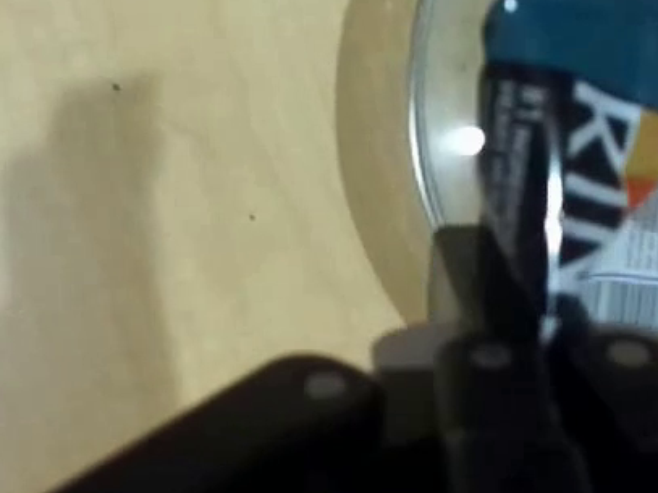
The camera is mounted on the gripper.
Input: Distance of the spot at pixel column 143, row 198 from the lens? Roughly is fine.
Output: Maybe 33 cm.
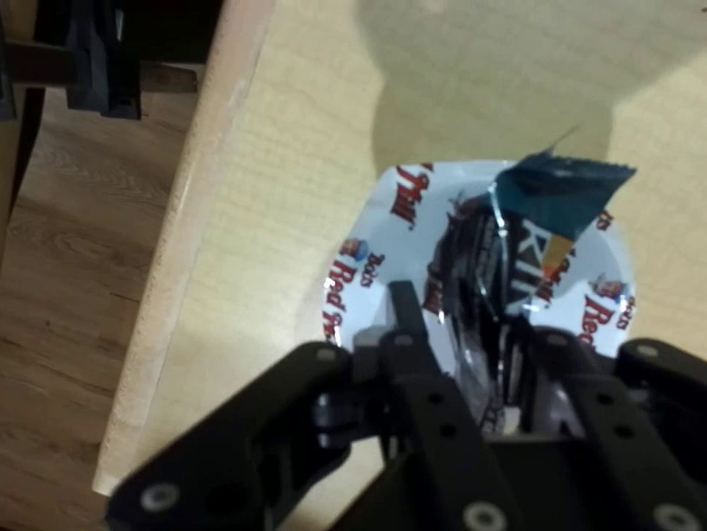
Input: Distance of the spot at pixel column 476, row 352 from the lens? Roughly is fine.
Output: Maybe 16 cm.
